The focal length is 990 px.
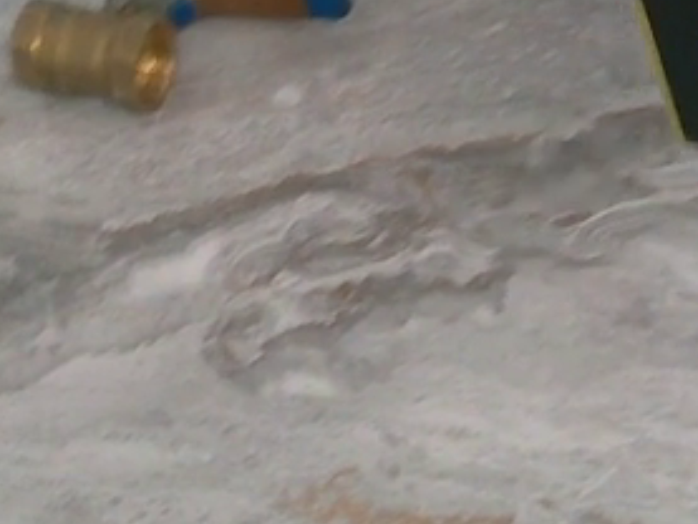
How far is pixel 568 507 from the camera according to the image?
309mm

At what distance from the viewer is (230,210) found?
36.2 cm

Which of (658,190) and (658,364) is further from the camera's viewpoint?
(658,190)

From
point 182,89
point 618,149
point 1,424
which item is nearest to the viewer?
point 1,424

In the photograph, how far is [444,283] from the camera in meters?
0.34

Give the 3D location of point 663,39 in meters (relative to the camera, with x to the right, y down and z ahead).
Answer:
(0.064, -0.046, 0.209)

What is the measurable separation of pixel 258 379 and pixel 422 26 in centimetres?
15.4

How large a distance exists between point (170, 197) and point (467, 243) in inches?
4.34

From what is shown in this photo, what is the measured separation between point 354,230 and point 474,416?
7.7 centimetres

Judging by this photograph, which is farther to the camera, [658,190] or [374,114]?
[374,114]

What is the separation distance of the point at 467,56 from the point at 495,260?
0.281 feet

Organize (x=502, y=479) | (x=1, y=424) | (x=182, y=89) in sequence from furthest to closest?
1. (x=182, y=89)
2. (x=1, y=424)
3. (x=502, y=479)

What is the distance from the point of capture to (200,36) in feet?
1.30

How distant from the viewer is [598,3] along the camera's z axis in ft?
1.26

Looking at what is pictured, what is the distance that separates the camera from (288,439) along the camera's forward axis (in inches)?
12.78

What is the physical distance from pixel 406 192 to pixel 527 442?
9.6cm

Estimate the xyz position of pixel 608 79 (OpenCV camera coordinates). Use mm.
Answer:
(94, -67, 370)

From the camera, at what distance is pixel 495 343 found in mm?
332

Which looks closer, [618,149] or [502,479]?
[502,479]

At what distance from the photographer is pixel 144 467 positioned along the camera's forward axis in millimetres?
325

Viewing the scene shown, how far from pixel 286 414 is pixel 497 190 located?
10.8 centimetres

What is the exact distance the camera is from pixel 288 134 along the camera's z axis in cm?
37.4

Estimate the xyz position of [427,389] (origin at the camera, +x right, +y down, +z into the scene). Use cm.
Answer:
(2.4, 4.1, 32.8)
